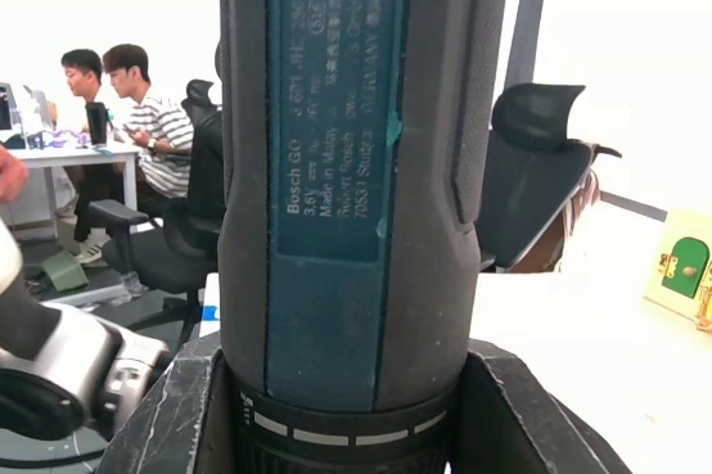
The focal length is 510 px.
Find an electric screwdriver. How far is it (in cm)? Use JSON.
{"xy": [359, 85], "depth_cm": 5.8}
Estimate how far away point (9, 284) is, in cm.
27.7
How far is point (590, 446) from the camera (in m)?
0.061
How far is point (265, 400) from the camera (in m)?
0.072
